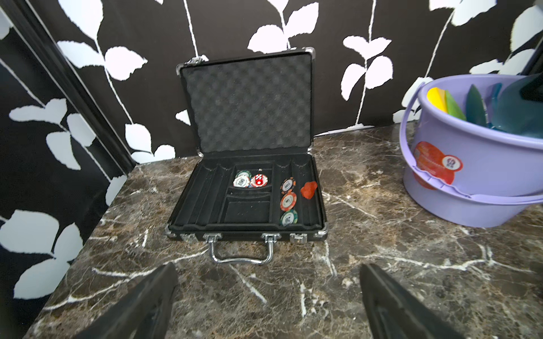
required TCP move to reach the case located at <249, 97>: Left by 0.038 m / up by 0.020 m / forward by 0.392 m
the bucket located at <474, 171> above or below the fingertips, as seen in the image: Above
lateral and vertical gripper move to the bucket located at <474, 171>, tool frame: Right by 0.285 m / down by 0.038 m
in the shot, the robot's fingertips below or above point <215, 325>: Above
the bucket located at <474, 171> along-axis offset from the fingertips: 0.166 m
